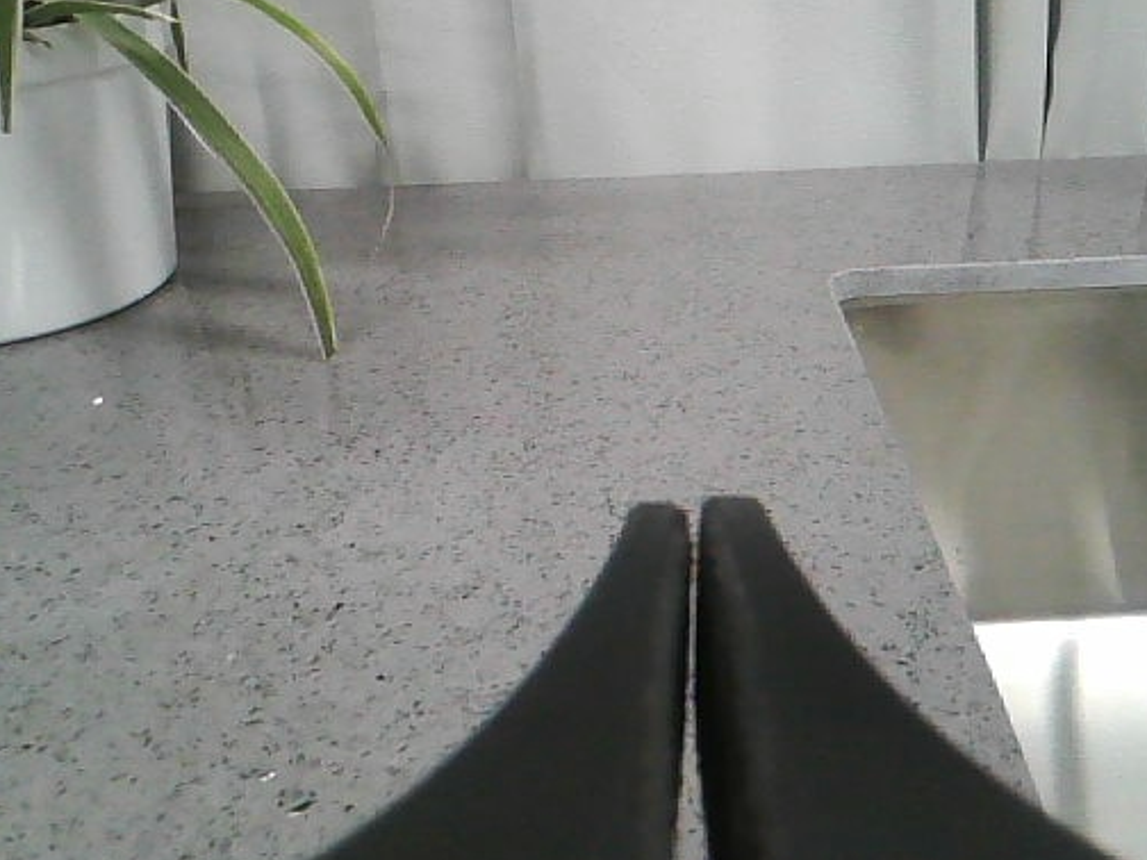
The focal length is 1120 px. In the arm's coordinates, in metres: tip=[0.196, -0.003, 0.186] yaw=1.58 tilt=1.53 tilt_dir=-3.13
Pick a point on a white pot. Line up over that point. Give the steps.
White pot: at (80, 171)
Where the gripper would land: (697, 569)
Offset right in the picture ≈ -0.253 m
Offset up in the picture ≈ 0.360 m
Picture right, in the arm's axes = (cos(yaw), sin(yaw)) = (cos(1.58), sin(1.58)) = (-0.009, 1.000)
Picture up, in the arm's axes = (-sin(yaw), cos(yaw)) = (-1.000, -0.009)
Move = offset right × picture right + offset up × picture up = -0.253 × (-0.009, 1.000) + 0.360 × (-1.000, -0.009) = (-0.358, -0.256) m
Goal = tip + move = (0.196, -0.003) + (-0.358, -0.256) = (-0.162, -0.259) m
Length of the move = √((-0.358)² + (-0.256)²) = 0.440 m
Lined up to begin with (within 0.02 m)? 0.440 ≥ 0.02, so no
